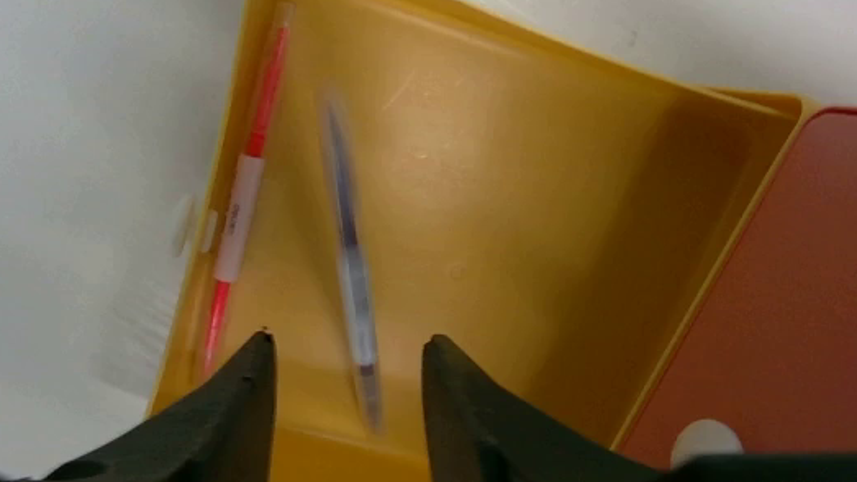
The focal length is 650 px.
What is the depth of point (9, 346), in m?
0.25
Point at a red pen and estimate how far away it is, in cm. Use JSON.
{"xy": [248, 169], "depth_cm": 23.0}
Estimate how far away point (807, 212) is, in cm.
16.1
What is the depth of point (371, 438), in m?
0.28
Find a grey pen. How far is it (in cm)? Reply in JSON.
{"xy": [358, 309], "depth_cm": 25.9}
